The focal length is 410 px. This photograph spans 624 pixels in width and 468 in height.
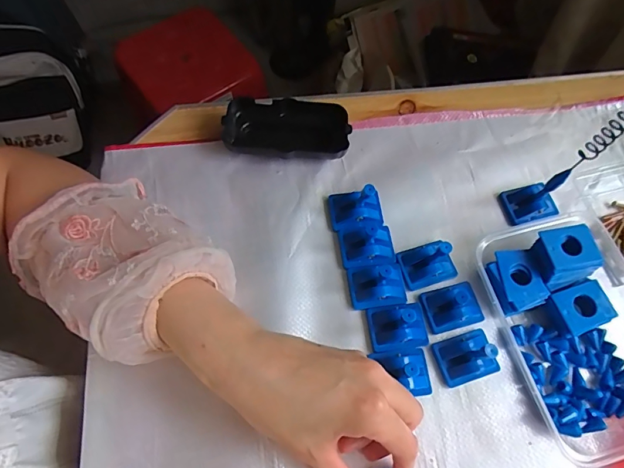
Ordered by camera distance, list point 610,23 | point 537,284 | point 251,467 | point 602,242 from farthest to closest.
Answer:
1. point 610,23
2. point 602,242
3. point 537,284
4. point 251,467

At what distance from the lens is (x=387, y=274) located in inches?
13.19

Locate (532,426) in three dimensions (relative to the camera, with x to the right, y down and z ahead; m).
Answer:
(0.165, 0.144, 0.310)

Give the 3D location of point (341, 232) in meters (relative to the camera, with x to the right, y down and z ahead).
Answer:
(0.025, -0.001, 0.355)

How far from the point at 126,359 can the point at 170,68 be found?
2.903 feet

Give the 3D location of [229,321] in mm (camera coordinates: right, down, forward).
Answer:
(-54, 57, 269)

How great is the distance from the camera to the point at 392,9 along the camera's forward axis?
1073mm

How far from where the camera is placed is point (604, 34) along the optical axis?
0.725 metres

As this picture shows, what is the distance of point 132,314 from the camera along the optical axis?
0.254m

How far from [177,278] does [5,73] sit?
1.058 m

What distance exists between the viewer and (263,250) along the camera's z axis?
1.138 ft

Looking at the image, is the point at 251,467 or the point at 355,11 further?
the point at 355,11

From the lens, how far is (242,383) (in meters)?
0.247

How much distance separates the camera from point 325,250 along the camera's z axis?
351 mm

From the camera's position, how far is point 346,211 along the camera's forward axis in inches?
13.92

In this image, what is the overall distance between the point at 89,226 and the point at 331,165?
0.676ft

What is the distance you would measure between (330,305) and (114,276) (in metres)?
0.162

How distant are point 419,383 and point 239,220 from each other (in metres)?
0.195

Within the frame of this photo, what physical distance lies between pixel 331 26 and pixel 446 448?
109.0 centimetres

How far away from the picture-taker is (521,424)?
0.309m

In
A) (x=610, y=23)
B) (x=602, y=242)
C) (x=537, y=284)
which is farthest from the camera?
(x=610, y=23)

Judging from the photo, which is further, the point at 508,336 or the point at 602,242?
the point at 602,242
